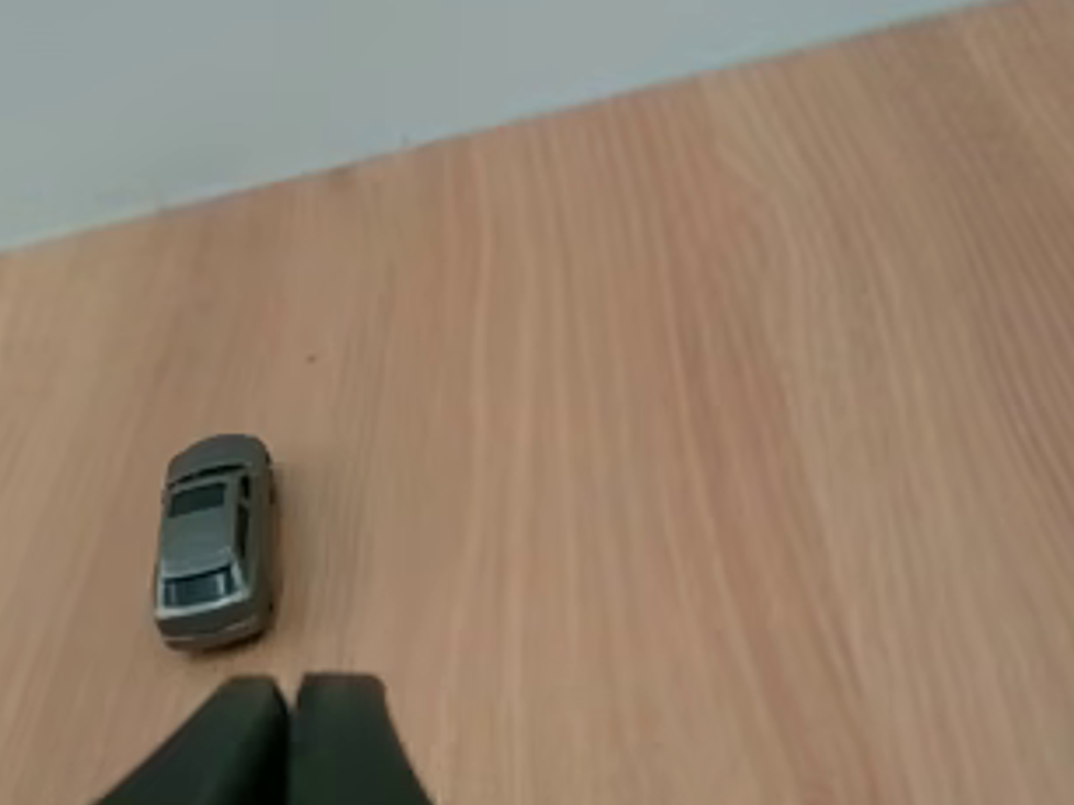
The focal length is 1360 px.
In reality, the car is 1 inch wide.
The distance between the lens and the car is 13 inches.
